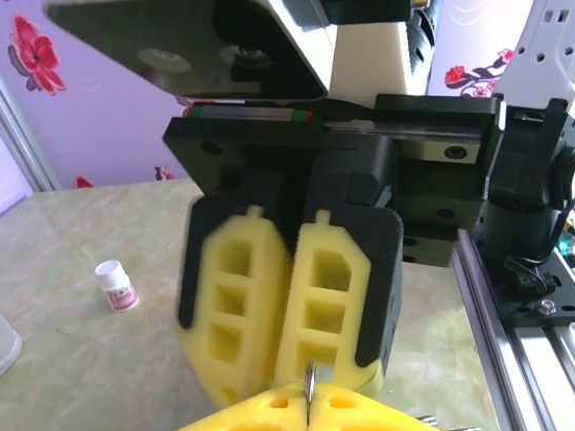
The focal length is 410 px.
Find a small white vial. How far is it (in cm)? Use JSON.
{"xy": [114, 281], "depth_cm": 41.6}
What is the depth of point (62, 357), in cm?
39.3
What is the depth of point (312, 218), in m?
0.108
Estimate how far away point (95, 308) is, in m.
0.449
